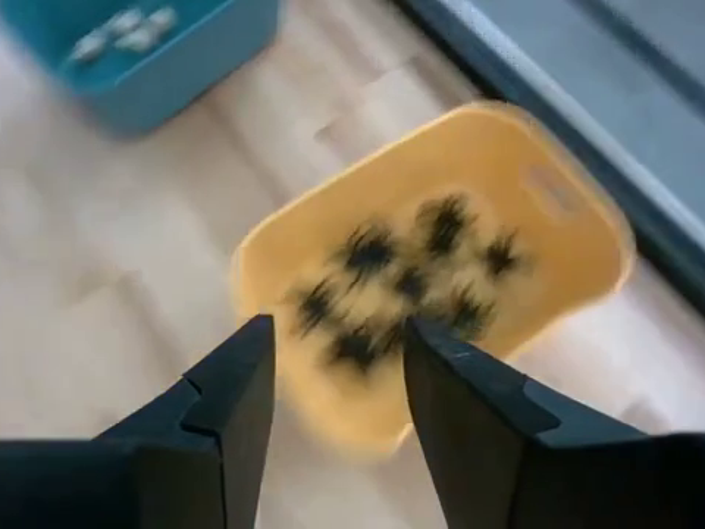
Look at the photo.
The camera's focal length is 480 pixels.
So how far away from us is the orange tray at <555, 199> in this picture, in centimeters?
23.1 cm.

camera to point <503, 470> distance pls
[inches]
2.7 in.

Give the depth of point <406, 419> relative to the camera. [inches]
8.2 in.

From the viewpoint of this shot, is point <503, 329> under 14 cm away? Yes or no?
No.

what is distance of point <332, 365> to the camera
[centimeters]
23.6 cm.

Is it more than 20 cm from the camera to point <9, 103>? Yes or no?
Yes.

